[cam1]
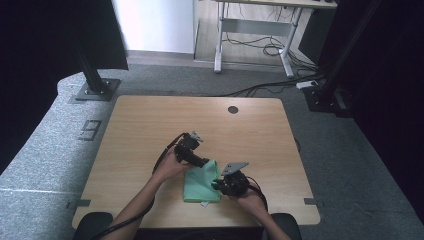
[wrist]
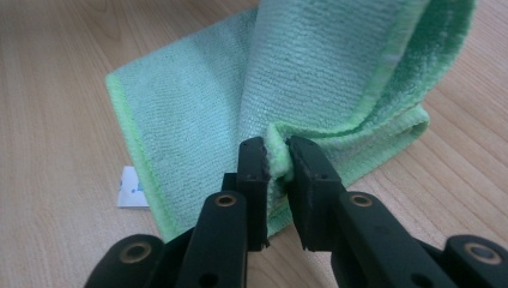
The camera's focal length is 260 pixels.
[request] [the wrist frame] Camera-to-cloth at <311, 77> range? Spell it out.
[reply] ten centimetres
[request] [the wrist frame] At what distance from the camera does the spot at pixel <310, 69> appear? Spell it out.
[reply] ten centimetres
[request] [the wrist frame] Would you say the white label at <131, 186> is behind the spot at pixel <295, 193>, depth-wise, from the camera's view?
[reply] yes
